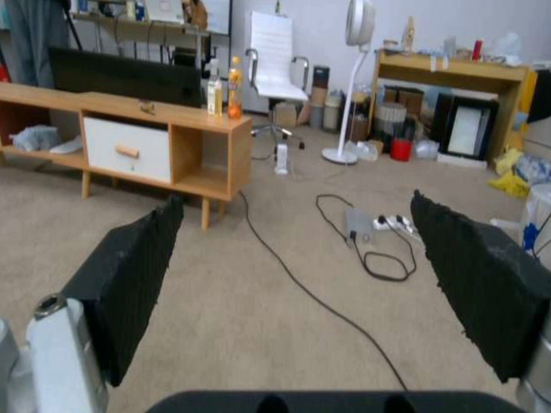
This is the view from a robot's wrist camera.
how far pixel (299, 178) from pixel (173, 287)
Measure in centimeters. About 120.0 centimeters
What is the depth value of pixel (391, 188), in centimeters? About 204.8 centimeters
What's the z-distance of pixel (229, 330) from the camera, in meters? About 0.862 meters
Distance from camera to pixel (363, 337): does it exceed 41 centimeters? Yes
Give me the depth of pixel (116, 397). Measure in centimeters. About 67.0 centimeters
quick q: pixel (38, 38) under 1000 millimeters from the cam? No
